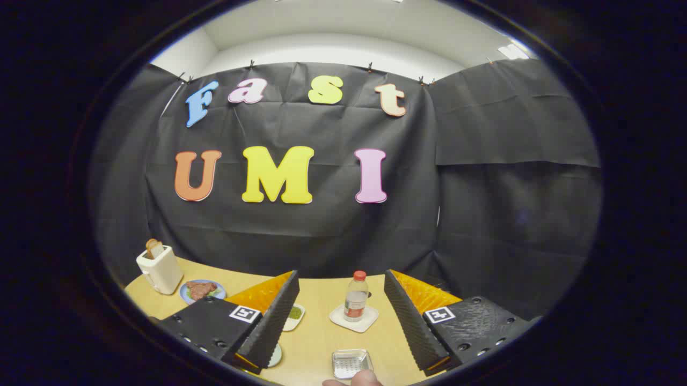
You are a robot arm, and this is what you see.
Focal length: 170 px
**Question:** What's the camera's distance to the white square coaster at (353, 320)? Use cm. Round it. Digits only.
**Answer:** 37

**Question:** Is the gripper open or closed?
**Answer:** It is open.

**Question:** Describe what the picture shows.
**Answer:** A fisheye view shows two black and orange gripper fingers over a light wooden table with a red-capped bottle, a plate of food, small dishes and a white toaster-like item, in front of a black curtain with colourful letters spelling "Fast UMI".

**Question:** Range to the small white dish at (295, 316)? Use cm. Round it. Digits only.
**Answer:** 38

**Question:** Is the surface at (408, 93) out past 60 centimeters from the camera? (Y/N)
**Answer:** Y

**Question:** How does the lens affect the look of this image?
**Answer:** Fisheye distortion with dark, rounded edges.

